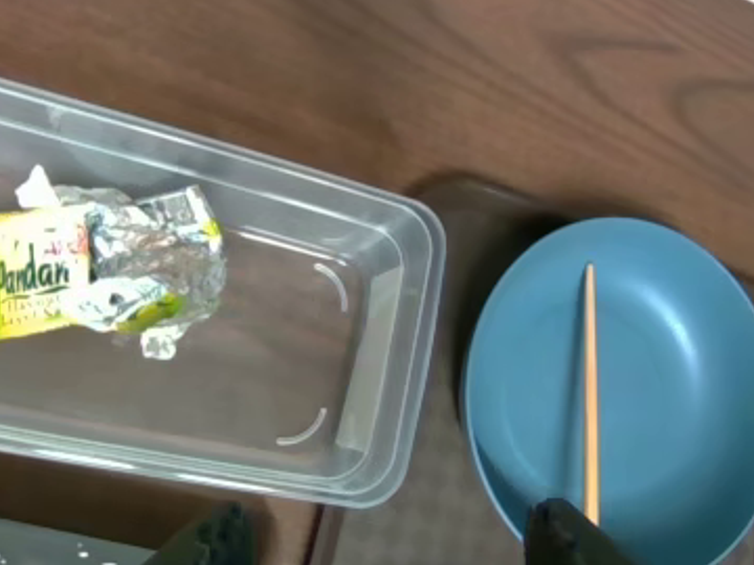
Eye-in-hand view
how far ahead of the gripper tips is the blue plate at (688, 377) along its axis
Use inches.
11.4 in
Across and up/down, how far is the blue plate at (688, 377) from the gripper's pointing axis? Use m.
right by 0.190 m, down by 0.162 m
